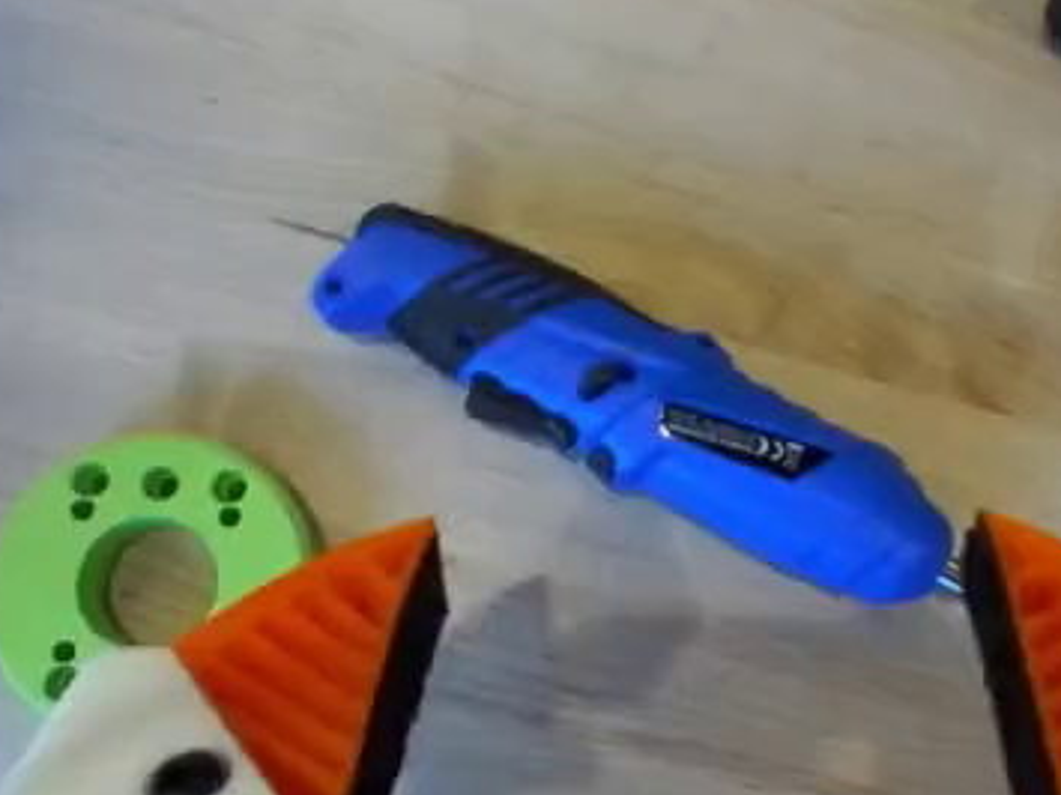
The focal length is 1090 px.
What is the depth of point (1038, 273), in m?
0.386
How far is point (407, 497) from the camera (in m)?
0.344
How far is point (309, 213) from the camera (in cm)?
35.7
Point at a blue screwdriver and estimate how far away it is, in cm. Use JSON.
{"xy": [626, 398], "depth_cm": 31.8}
